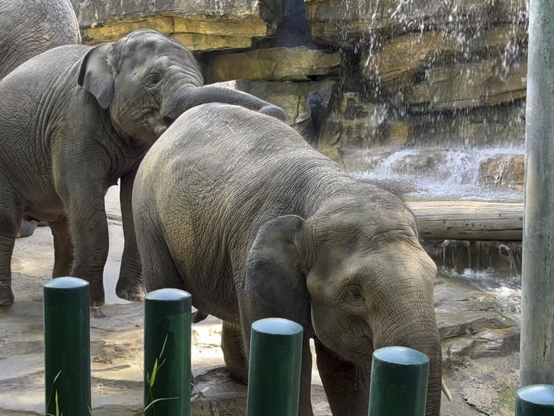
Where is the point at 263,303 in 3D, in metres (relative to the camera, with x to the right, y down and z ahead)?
(-0.05, 0.32, 3.04)

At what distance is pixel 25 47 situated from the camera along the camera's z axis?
6754mm

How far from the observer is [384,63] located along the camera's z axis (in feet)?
42.2

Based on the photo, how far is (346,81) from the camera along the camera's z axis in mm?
13045

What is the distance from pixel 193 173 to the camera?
373 centimetres

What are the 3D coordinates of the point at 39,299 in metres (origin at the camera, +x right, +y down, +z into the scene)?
(-1.49, 0.57, 5.70)

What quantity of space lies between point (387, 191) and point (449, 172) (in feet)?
29.7

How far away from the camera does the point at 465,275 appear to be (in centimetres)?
797

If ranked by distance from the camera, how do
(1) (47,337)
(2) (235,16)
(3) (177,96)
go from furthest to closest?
(2) (235,16), (3) (177,96), (1) (47,337)

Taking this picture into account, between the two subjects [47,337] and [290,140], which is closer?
[47,337]

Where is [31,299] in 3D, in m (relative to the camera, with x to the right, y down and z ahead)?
(-1.53, 0.57, 5.65)

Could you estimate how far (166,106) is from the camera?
16.3 ft

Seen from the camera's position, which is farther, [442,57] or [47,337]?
[442,57]

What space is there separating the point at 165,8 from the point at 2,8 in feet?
18.9

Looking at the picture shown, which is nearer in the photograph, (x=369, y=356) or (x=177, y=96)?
(x=369, y=356)

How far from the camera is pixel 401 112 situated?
13.0 meters

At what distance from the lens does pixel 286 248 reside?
9.96ft

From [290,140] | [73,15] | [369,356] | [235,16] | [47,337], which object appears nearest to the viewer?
[47,337]

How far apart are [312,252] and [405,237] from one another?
12.3 inches

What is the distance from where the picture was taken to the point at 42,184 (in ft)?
18.2

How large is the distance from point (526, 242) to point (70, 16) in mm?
4477

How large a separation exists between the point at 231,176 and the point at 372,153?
9022 millimetres

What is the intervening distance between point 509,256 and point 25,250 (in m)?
4.09
